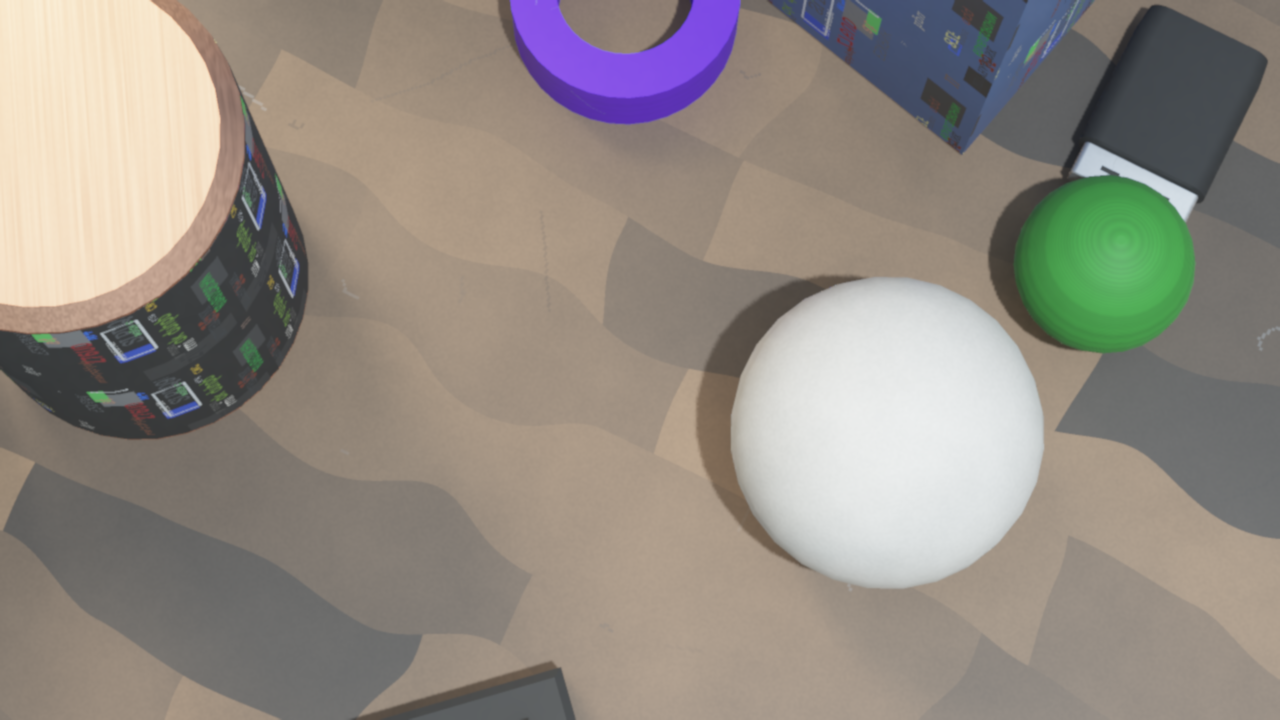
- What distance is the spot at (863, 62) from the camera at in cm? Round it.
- 59 centimeters
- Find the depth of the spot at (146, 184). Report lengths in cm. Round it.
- 48 centimeters
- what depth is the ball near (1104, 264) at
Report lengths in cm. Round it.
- 55 centimeters
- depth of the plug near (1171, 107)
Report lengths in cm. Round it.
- 59 centimeters
